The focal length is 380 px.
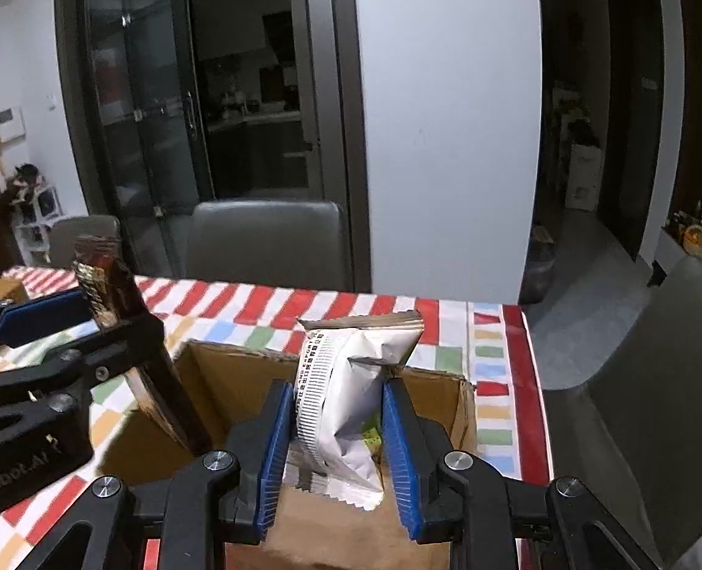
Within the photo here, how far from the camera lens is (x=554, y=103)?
3009 millimetres

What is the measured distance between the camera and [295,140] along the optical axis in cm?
325.9

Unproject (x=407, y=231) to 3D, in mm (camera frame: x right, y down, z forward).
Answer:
(207, -196, 1370)

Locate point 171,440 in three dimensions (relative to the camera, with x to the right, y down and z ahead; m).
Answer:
(-0.148, 0.130, 0.271)

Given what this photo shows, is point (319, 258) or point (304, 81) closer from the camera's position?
point (319, 258)

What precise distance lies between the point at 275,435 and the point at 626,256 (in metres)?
2.927

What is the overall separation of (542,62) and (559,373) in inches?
46.72

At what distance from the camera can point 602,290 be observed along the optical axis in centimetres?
186.8

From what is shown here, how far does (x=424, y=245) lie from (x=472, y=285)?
0.253m

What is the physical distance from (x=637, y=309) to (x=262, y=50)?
3.689 metres

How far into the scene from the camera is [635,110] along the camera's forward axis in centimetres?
199.2

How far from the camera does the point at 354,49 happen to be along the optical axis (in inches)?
41.95

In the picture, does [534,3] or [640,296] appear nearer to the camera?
[534,3]

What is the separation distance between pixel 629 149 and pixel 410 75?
2.274 m

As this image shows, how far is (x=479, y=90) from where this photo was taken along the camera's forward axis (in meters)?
1.046

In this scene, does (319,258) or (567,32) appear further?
(567,32)

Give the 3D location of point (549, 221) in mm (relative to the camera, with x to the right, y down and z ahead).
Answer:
(1582, -505, 2698)

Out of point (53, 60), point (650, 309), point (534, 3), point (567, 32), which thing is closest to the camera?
point (650, 309)

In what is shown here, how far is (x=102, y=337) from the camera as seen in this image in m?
0.112

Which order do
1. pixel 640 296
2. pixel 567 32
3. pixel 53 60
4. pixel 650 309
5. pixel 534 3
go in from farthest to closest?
pixel 567 32
pixel 640 296
pixel 53 60
pixel 534 3
pixel 650 309

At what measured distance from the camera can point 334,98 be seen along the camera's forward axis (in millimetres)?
1277

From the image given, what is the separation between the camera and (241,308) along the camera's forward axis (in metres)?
0.609

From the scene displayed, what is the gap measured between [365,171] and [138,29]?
1.277 meters
